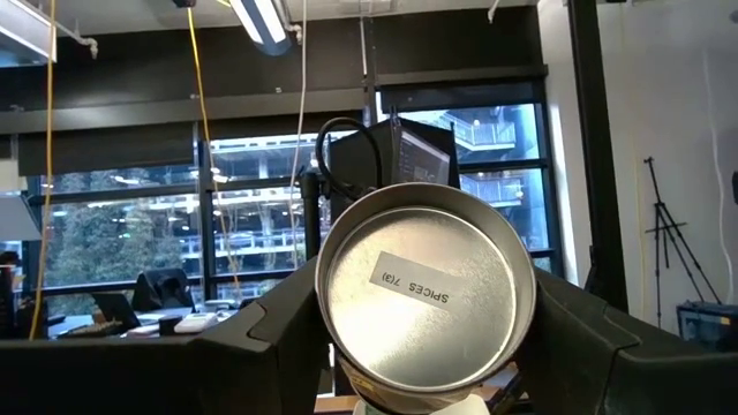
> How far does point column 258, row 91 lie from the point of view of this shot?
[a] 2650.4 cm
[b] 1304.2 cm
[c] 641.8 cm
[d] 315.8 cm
d
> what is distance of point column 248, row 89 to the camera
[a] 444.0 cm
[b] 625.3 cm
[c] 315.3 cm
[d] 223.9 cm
c
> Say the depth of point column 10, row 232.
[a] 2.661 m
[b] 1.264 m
a
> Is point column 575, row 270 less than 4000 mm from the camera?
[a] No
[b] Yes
b
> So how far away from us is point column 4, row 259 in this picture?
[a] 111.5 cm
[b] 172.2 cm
b
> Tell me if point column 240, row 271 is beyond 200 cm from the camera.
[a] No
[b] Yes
b
